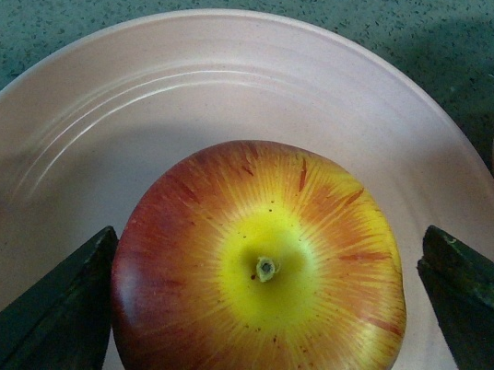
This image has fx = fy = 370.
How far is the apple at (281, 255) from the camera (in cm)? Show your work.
Actual size: about 6.2 cm
Edges: (115, 255), (398, 255)
Apparent size = 398 - 115 = 283 px
Depth = focal length * actual size / apparent size = 370 * 6.2 / 283 = 8.1 cm
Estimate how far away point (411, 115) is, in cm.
13.6
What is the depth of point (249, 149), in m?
0.087
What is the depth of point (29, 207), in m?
0.131
